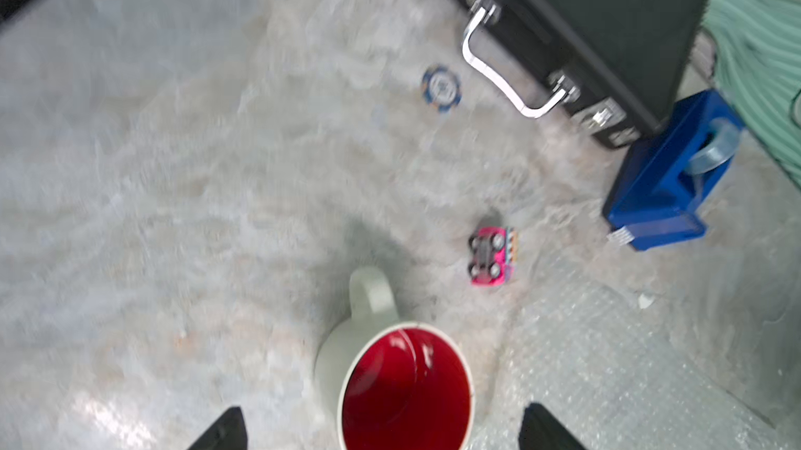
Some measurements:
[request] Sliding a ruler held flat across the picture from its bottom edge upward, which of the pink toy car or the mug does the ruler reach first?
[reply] the mug
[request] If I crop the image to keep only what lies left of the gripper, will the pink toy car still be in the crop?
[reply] no
